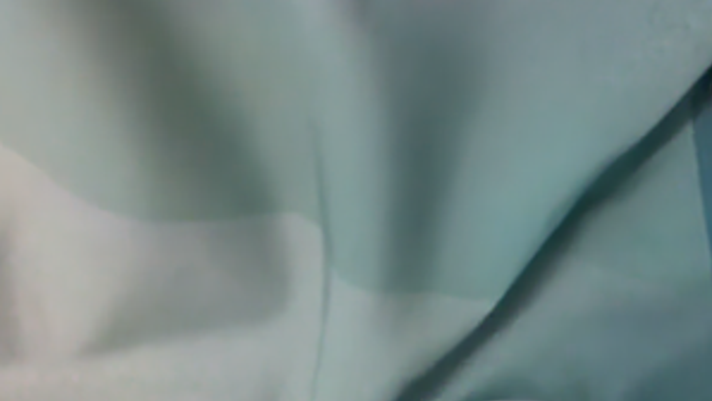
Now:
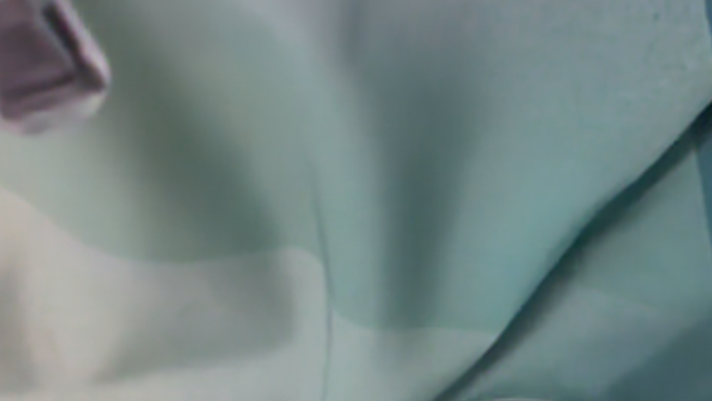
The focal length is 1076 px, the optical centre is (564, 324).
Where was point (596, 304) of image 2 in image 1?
[591, 279]
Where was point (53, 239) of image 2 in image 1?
[50, 199]
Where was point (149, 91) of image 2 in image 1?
[155, 45]
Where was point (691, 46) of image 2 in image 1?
[695, 5]
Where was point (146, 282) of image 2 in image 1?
[142, 246]
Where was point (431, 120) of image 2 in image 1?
[436, 81]
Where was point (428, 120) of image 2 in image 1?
[434, 80]
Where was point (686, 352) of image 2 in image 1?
[679, 331]
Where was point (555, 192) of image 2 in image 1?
[557, 155]
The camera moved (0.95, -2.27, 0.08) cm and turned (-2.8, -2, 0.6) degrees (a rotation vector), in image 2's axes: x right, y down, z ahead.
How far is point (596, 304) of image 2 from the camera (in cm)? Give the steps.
Match in image 1: (591, 279)
Lens distortion: small
Corrected for the turn = (591, 279) rotated by (2.8, 2, -0.6) degrees = (628, 226)
Shift in y = 226 - 304 = -78 px
Pixels from centre = 226 - 324 = -98 px
Depth = (focal length * move down - pixels from centre * move ahead) / shift = (1076 * (-2.27) - (-98) * 0.08) / (-78) = (-2442.52 - (-7.84)) / (-78) = -2434.68 / (-78) = 31.2 cm
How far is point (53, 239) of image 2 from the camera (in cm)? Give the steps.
Match in image 1: (50, 199)
Lens distortion: small
Corrected for the turn = (50, 199) rotated by (2.8, 2, -0.6) degrees = (91, 153)
Shift in y = 153 - 239 = -86 px
Pixels from centre = 153 - 324 = -171 px
Depth = (focal length * move down - pixels from centre * move ahead) / shift = (1076 * (-2.27) - (-171) * 0.08) / (-86) = (-2442.52 - (-13.68)) / (-86) = -2428.84 / (-86) = 28.2 cm
